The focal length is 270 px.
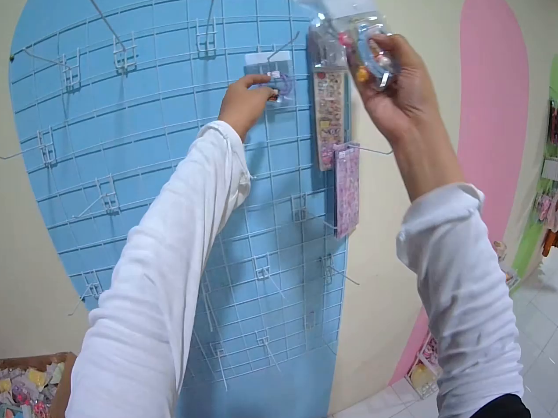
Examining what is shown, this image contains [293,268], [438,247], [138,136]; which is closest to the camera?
[438,247]

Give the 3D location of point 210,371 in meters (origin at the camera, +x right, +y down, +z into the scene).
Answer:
(-0.199, 0.462, 0.654)

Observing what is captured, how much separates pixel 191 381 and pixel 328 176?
0.682m

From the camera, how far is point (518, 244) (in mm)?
1191

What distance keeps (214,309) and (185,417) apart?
0.552 meters

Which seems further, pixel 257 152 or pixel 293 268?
pixel 293 268

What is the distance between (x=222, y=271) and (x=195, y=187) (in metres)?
0.344

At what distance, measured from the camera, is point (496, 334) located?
162mm

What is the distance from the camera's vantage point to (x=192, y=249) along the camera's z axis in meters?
0.234

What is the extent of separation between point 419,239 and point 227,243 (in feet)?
1.293

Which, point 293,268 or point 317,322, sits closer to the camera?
point 293,268

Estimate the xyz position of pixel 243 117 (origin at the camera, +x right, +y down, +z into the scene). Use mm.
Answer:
(-44, -113, 315)

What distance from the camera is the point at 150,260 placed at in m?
0.197

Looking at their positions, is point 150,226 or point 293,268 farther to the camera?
point 293,268

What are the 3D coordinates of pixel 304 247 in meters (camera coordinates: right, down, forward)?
(0.058, 0.087, 0.609)

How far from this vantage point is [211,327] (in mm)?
602

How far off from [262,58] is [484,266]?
43.0 centimetres

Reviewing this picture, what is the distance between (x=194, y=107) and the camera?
0.425 meters

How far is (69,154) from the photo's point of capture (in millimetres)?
360

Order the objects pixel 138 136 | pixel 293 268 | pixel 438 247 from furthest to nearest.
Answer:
1. pixel 293 268
2. pixel 138 136
3. pixel 438 247

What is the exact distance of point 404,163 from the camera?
0.219 meters

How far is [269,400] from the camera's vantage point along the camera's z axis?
816mm

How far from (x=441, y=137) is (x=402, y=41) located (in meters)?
0.097
